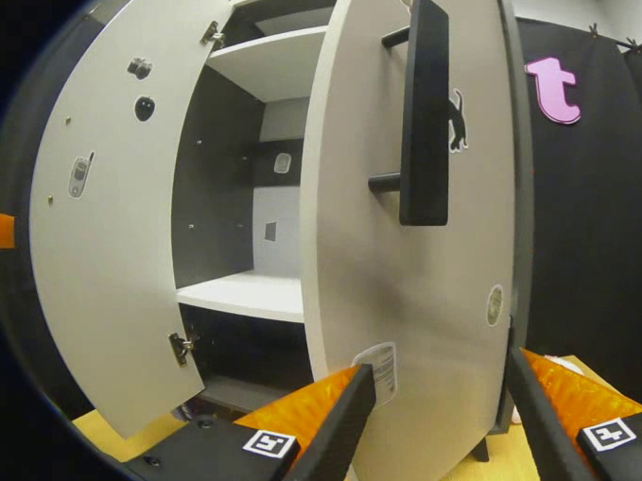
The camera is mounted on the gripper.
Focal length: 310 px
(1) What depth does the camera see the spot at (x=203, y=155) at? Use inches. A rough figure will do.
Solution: 21 inches.
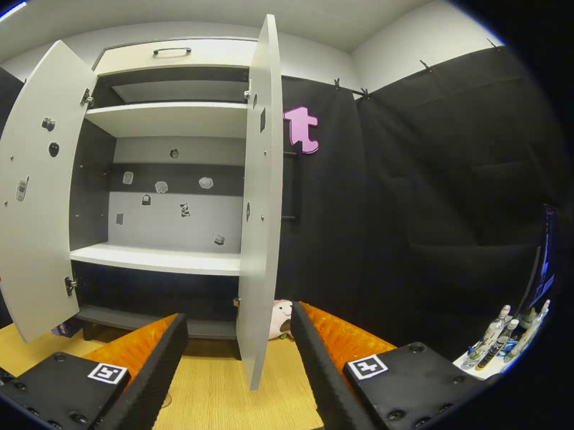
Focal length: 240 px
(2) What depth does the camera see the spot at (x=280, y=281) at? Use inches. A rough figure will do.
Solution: 43 inches.
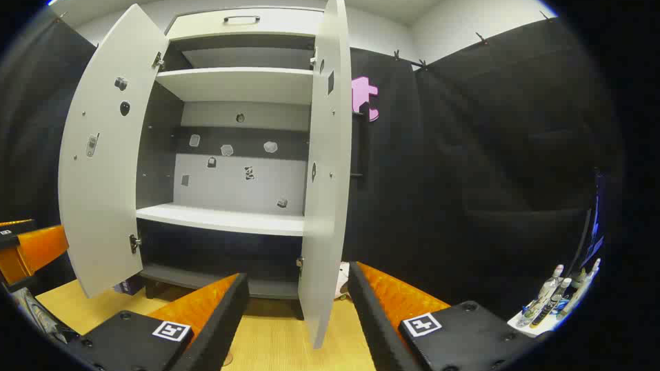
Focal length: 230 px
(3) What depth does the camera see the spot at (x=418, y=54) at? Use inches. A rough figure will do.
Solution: 64 inches.
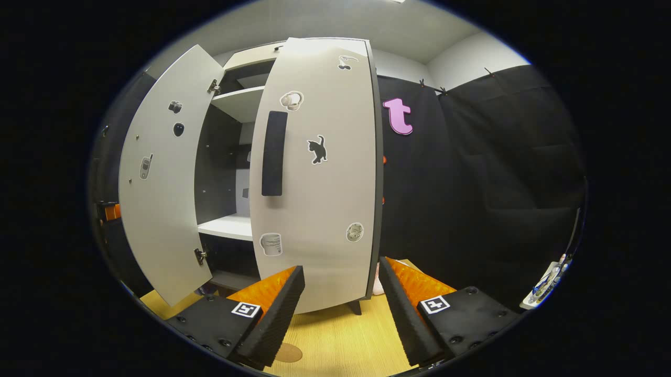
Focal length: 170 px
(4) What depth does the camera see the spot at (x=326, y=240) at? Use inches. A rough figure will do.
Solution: 14 inches.
